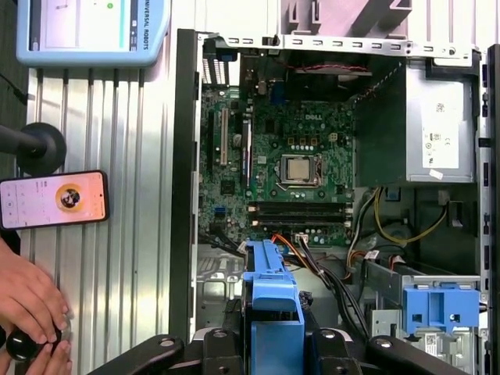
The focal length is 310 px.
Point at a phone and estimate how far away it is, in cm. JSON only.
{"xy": [68, 198], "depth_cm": 46.8}
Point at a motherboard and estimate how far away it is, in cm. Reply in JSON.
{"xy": [276, 173], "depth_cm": 47.8}
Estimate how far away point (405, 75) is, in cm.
35.3
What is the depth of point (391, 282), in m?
0.361
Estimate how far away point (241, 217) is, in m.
0.473
